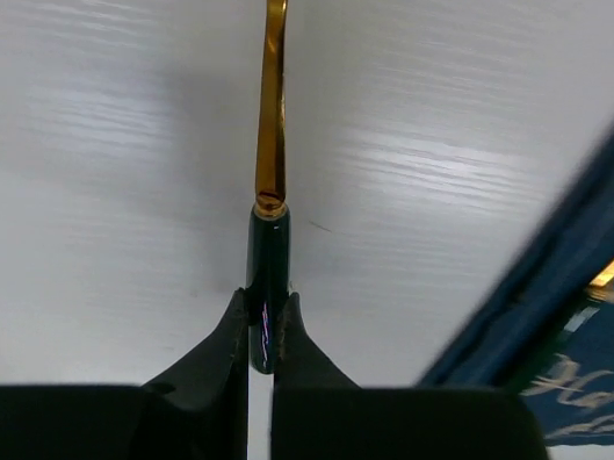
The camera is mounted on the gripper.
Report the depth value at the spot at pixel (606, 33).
13 centimetres

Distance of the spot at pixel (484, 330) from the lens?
21 centimetres

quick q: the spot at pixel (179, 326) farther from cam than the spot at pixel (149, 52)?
yep

